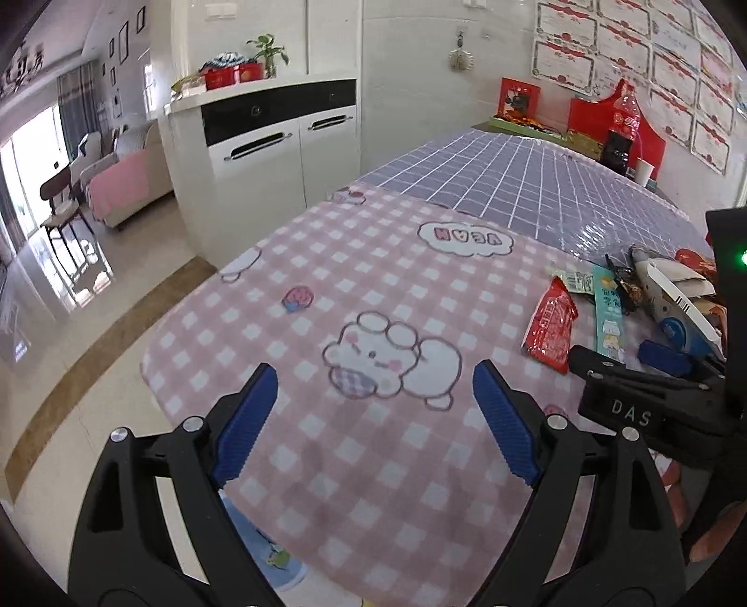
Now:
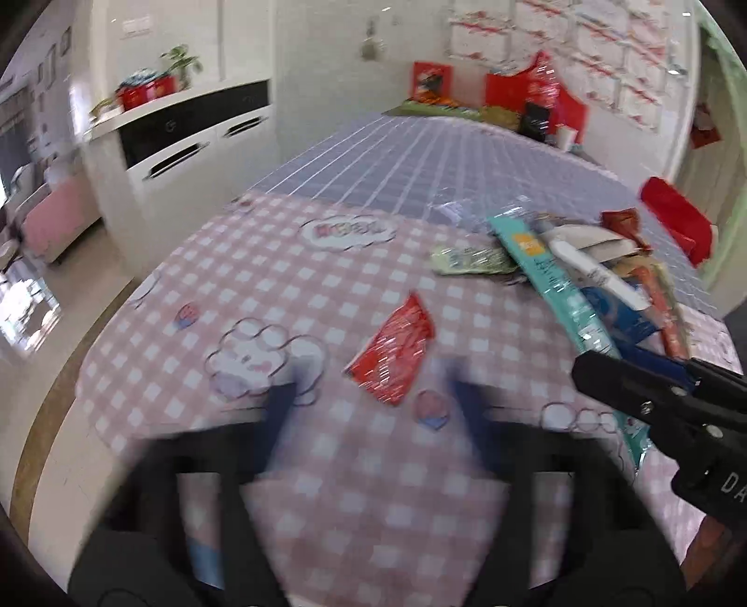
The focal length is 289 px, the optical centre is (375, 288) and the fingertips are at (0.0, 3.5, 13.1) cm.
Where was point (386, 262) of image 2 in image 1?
[508, 274]
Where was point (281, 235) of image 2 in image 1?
[399, 231]
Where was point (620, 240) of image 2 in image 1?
[702, 280]
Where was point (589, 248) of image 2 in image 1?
[677, 283]
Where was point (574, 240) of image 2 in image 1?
[665, 272]
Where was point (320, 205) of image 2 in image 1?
[435, 208]
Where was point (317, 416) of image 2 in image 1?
[452, 422]
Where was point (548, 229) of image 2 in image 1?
[644, 259]
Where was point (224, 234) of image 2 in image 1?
[335, 221]
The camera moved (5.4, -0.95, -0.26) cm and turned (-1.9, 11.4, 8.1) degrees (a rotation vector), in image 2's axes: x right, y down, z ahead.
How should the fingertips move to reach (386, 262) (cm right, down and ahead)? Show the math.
Match in image 1: (508, 274)
Lens distortion: too large to triangulate
Depth ~ 25.0 cm
Right of the camera = (x - centre x) * depth / focal length = (386 - 375) * 25.0 / 289 = 1.0 cm
Down from the camera = (y - centre y) * depth / focal length = (262 - 288) * 25.0 / 289 = -2.2 cm
From the fingertips = (right, down, depth) - fingertips = (1.0, -2.2, 25.0) - (0.0, 3.5, 13.1) = (1.0, -5.7, 11.9) cm
If I closed now, would that point be between the fingertips? no
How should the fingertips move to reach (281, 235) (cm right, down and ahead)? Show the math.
Match in image 1: (399, 231)
Lens distortion: too large to triangulate
Depth ~ 27.2 cm
Right of the camera ~ -9.3 cm
Down from the camera ~ -5.3 cm
From the fingertips = (right, down, depth) - fingertips = (-9.3, -5.3, 27.2) - (0.0, 3.5, 13.1) = (-9.3, -8.8, 14.1) cm
If I closed now, would that point be between the fingertips? no
